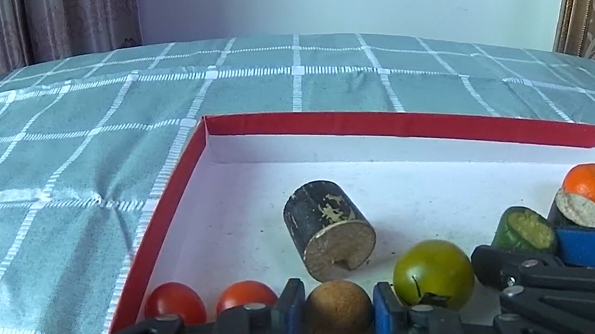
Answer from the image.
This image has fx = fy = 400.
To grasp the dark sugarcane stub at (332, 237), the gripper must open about 0.031 m.
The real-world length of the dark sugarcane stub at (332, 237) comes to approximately 0.045 m.
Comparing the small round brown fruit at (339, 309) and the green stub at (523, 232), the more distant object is the green stub.
